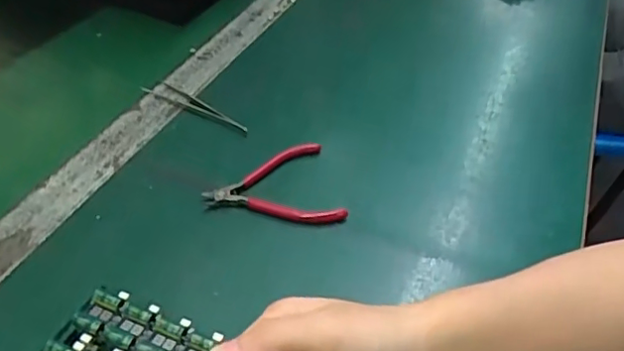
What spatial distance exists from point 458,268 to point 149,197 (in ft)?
0.86

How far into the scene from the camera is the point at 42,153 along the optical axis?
2.053 ft

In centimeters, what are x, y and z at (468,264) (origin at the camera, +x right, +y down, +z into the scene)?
(12.1, 6.8, 43.3)

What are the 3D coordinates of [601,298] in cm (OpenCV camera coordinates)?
(18.4, 7.8, 35.3)

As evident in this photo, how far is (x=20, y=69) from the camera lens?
2.114 feet

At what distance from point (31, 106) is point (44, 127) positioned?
2.6cm

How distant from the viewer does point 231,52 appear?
67.3cm

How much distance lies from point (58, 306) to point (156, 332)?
97 millimetres

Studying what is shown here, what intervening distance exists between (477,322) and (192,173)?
30.1cm

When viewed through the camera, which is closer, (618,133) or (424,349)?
(424,349)

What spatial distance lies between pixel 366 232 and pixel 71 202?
0.807 ft

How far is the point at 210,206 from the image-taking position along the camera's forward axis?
1.592 feet

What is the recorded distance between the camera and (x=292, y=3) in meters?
0.76

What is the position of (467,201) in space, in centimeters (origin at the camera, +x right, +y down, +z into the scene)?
(13.6, 2.3, 49.0)

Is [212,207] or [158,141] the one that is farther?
[158,141]

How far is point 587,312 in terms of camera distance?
0.35 meters

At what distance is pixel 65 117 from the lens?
66.5cm

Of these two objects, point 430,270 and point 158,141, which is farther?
point 158,141

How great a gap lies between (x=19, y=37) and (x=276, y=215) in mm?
761

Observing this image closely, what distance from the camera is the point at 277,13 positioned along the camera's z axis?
2.449 feet

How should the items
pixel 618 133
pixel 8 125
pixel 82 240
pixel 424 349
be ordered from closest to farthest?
pixel 424 349, pixel 82 240, pixel 8 125, pixel 618 133

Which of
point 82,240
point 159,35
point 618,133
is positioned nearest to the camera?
point 82,240

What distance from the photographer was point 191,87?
0.62 meters
